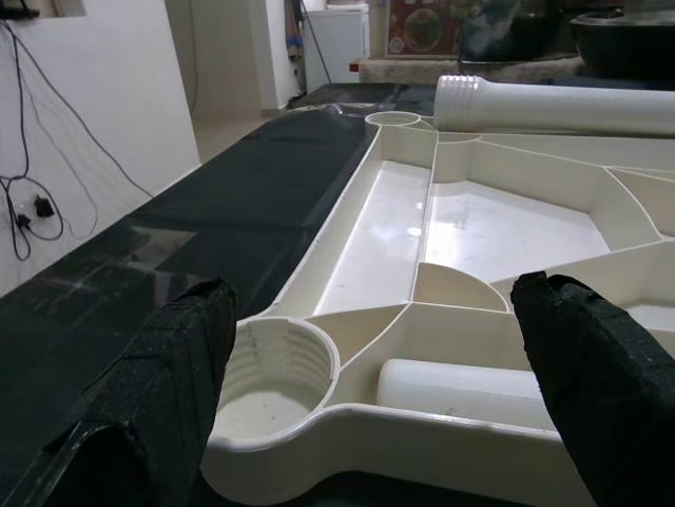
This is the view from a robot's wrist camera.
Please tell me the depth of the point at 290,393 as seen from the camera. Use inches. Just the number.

5.9

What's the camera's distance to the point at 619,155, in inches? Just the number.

11.4

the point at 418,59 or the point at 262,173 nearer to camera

point at 262,173

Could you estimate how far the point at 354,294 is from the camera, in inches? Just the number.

8.1

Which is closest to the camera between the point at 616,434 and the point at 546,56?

point at 616,434

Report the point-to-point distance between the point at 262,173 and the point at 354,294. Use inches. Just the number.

7.8

